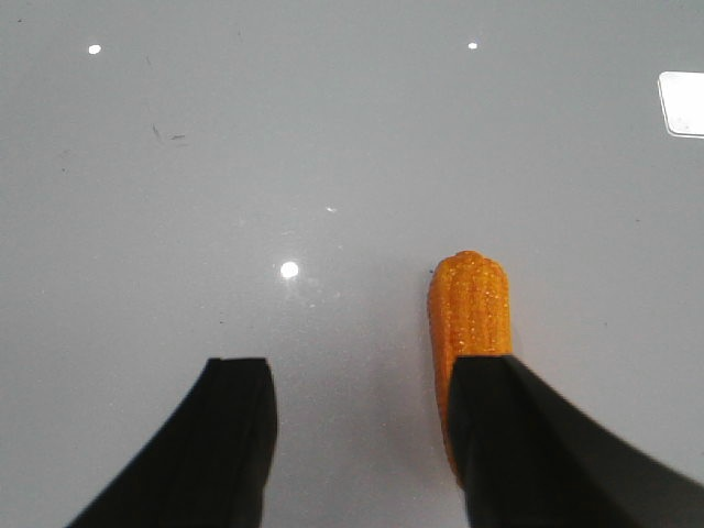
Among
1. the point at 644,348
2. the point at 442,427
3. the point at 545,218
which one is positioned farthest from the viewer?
the point at 545,218

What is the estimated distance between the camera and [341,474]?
0.299 meters

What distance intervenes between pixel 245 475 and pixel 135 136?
42.2 cm

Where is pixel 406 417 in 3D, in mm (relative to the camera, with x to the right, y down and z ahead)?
(33, 96, 312)

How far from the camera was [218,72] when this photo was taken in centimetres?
49.1

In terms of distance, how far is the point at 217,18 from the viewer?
53.6 centimetres

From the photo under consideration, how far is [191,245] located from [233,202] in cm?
4.5

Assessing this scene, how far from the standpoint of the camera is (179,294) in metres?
0.366

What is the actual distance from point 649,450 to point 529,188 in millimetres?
184

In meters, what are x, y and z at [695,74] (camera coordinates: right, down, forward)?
(0.282, -0.144, 0.444)

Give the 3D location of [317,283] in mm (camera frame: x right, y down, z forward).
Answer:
(-21, 22, 364)

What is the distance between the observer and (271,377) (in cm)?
11.4

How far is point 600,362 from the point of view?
0.321 m

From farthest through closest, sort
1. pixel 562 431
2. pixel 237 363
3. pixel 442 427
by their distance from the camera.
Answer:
1. pixel 442 427
2. pixel 237 363
3. pixel 562 431

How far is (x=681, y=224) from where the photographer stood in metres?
0.368

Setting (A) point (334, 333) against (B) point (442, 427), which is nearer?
(B) point (442, 427)

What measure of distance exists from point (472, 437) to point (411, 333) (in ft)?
0.811

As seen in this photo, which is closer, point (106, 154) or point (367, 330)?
point (367, 330)

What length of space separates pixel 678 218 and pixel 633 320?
89mm

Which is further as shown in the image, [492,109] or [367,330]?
[492,109]

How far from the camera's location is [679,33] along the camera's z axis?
0.473 meters

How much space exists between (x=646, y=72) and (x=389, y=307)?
302 millimetres

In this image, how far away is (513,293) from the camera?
1.145 ft
